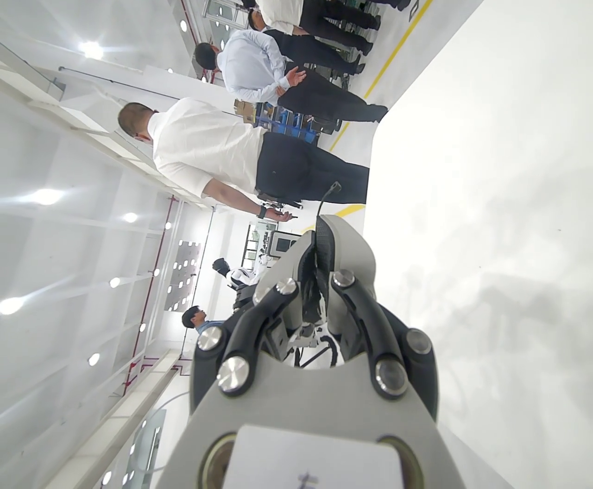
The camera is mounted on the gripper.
### Would you say pixel [141, 89] or pixel [331, 423] is farther from the camera?
pixel [141, 89]

### Depth-wise, which is further back, pixel [94, 296] or pixel [400, 47]?
pixel [94, 296]

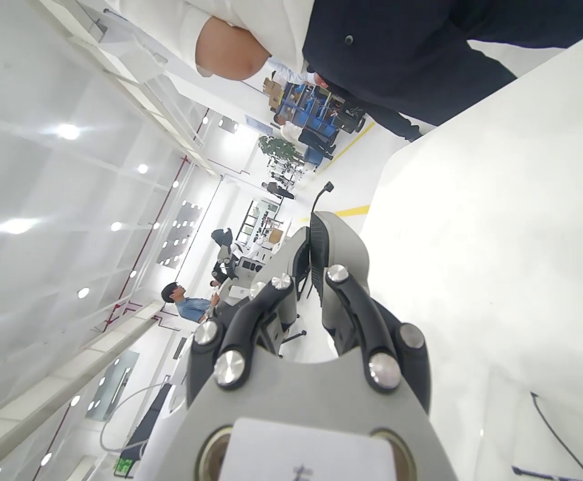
### Would you say pixel [407, 176] or pixel [526, 120] is farther from the camera?
pixel [407, 176]

### Depth-wise, which is further back, pixel [78, 191] or pixel [375, 227]?
pixel [78, 191]

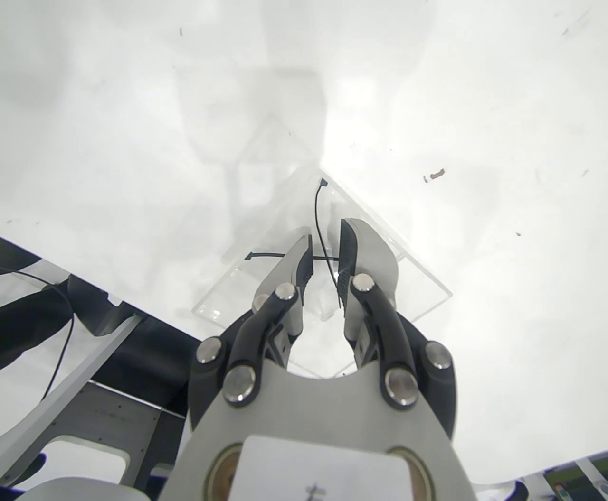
### Would you say pixel [517, 348] or pixel [353, 51] is farther from the camera?
pixel [517, 348]

### Depth-wise, which is further back, pixel [141, 478] or pixel [507, 343]?
pixel [141, 478]

